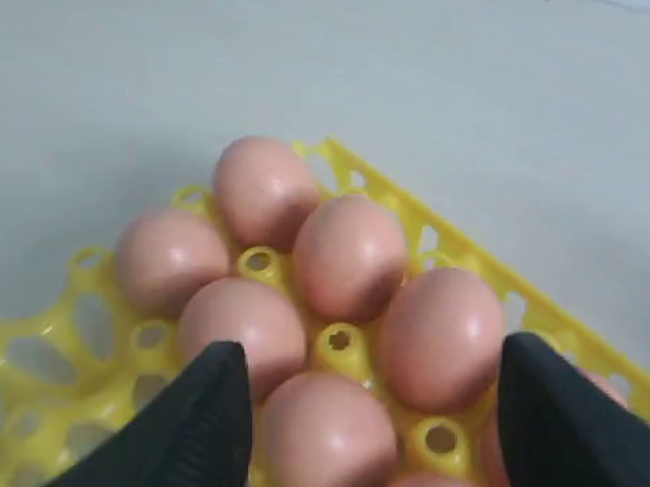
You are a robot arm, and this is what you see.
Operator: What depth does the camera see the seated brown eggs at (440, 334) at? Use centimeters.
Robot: 20.9 cm
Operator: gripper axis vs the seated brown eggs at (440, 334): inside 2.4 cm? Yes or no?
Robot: No
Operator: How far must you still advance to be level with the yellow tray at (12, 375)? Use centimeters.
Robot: 10.7 cm
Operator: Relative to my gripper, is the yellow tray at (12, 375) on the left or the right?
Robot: Left
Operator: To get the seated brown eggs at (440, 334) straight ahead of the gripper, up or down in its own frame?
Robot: Down
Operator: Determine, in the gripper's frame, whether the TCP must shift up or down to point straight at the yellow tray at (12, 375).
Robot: Down
